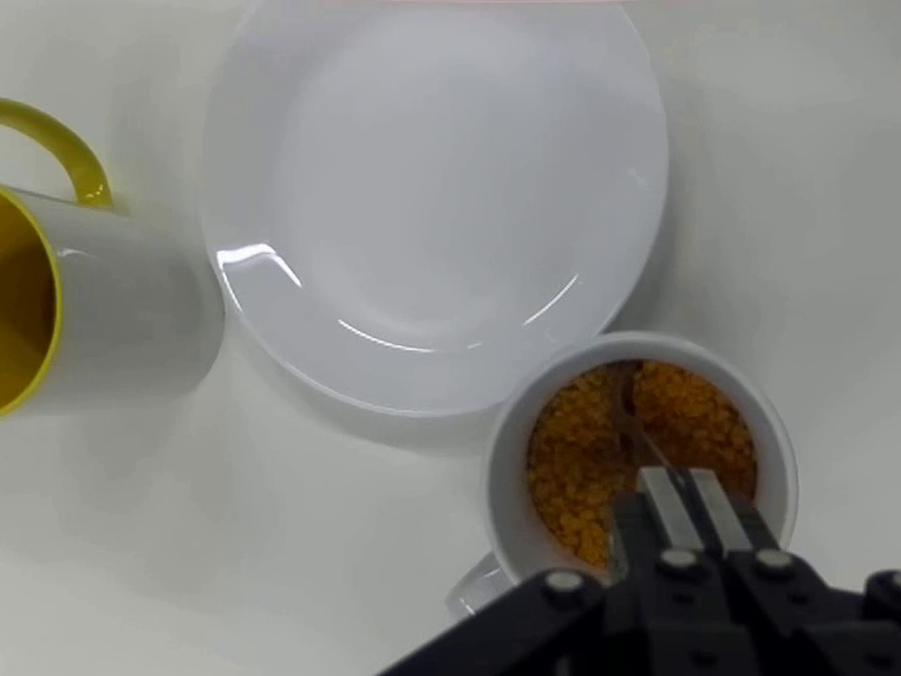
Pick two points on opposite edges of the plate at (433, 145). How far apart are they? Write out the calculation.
Physical size ~ 19.3 cm
Edges: (201, 205), (660, 212)
Apparent size = sqrt((660 - 201)**2 + (212 - 205)**2) = 459 px
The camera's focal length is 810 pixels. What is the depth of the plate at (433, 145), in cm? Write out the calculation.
Depth = focal length * physical size / apparent size = 810 * 19.3 / 459 = 34.1 cm
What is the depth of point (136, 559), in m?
0.367
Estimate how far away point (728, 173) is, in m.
0.307
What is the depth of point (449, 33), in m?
0.313
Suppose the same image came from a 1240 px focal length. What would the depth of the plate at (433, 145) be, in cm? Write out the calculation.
Depth = focal length * physical size / apparent size = 1240 * 19.3 / 459 = 52.1 cm
